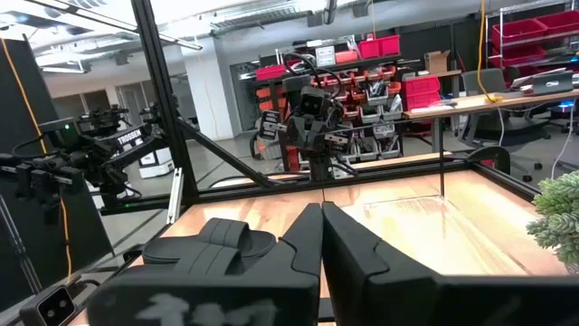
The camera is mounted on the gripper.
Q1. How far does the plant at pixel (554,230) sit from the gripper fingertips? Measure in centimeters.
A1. 32.0 cm

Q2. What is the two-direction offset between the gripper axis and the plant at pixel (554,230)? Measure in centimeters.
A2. right 25.6 cm / down 11.0 cm

